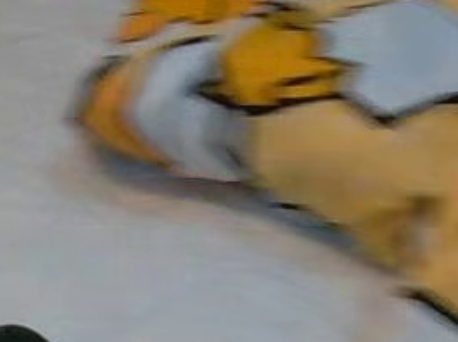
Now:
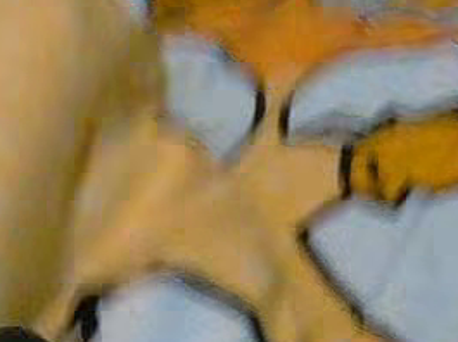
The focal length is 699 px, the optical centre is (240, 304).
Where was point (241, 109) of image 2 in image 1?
out of view
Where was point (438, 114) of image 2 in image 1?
out of view
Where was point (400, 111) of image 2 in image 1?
out of view
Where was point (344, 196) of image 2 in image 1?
out of view
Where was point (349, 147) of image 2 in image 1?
out of view
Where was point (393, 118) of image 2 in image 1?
out of view
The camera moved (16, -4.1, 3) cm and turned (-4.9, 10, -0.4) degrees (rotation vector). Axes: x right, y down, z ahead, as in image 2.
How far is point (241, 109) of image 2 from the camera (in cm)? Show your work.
In image 1: out of view, so can't triangulate
Estimated depth ≈ 37.9 cm
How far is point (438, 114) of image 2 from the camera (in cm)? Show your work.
In image 1: out of view, so can't triangulate
Estimated depth ≈ 36.9 cm
